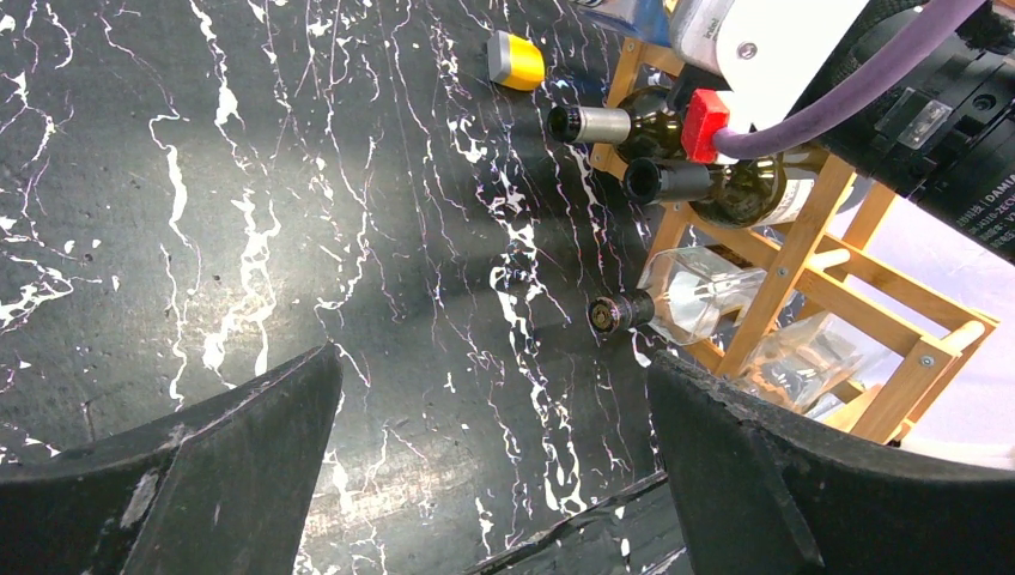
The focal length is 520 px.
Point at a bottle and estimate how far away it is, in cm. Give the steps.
Position in the image: (692, 296)
Endpoints: (669, 340), (683, 248)
Size in the image = √((683 − 669)² + (340 − 248)²) = 93 px
Actual size ≈ 7.8 cm
Depth = focal length × actual size ÷ size in the image = 520 × 7.8 ÷ 93 = 43.6 cm
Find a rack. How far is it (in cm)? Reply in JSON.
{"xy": [808, 264], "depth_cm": 38.0}
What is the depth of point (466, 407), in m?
0.393
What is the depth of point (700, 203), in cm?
37.9
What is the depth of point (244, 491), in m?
0.094
